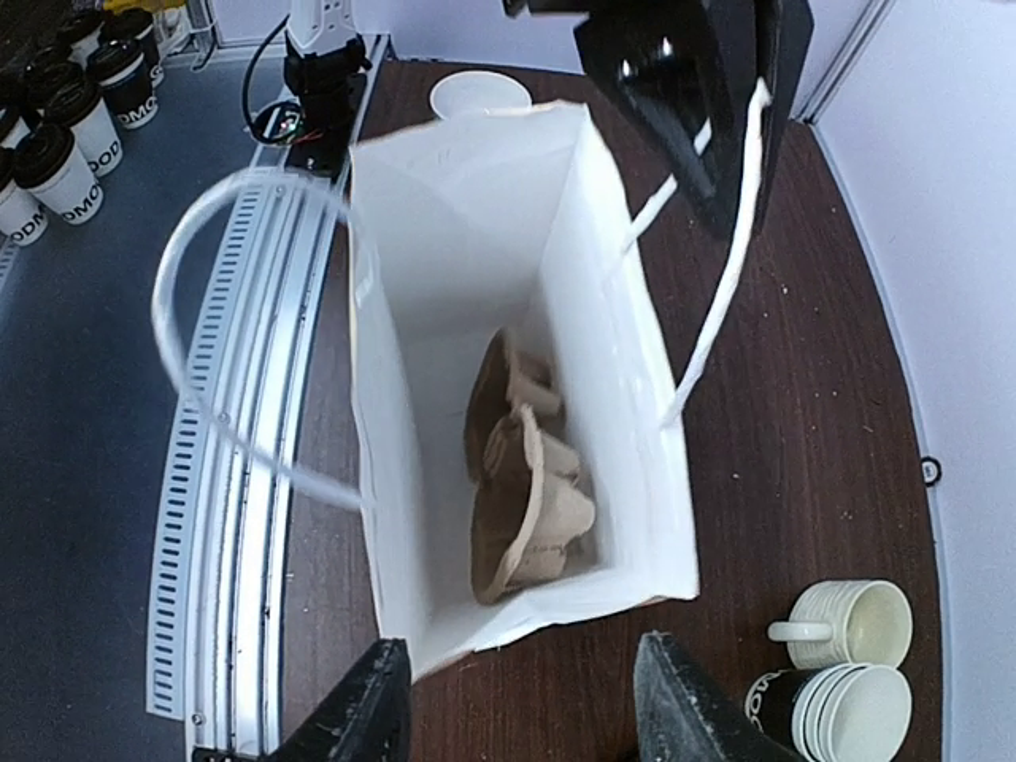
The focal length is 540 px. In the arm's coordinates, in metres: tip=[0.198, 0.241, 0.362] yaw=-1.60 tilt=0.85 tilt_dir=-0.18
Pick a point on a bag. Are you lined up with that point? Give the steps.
Bag: at (496, 218)
Going straight down, the gripper lands at: (455, 619)
Gap right in the image ≈ 0.005 m
Gap up in the image ≈ 0.191 m
Image right, in the arm's axes = (cos(yaw), sin(yaw)) = (cos(-1.60), sin(-1.60)) = (-0.029, -1.000)
Image up, in the arm's axes = (-sin(yaw), cos(yaw)) = (1.000, -0.029)
Move = gap right × image right + gap up × image up = 0.005 × (-0.029, -1.000) + 0.191 × (1.000, -0.029) = (0.191, -0.011) m
New position = tip + move = (0.198, 0.241) + (0.191, -0.011) = (0.389, 0.230) m
Distance to move = √(0.191² + (-0.011)²) = 0.191 m
Lined up (within 0.02 m)? 0.191 ≥ 0.02, so no
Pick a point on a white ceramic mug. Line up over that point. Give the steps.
White ceramic mug: at (842, 631)
Going straight down, the gripper lands at: (455, 619)
Gap right in the image ≈ 0.312 m
Gap up in the image ≈ -0.038 m
Image right, in the arm's axes = (cos(yaw), sin(yaw)) = (cos(-1.60), sin(-1.60)) = (-0.029, -1.000)
Image up, in the arm's axes = (-sin(yaw), cos(yaw)) = (1.000, -0.029)
Move = gap right × image right + gap up × image up = 0.312 × (-0.029, -1.000) + (-0.038) × (1.000, -0.029) = (-0.047, -0.311) m
New position = tip + move = (0.198, 0.241) + (-0.047, -0.311) = (0.151, -0.070) m
Distance to move = √((-0.047)² + (-0.311)²) = 0.315 m
Lined up before moving (within 0.02 m)? 0.315 ≥ 0.02, so no
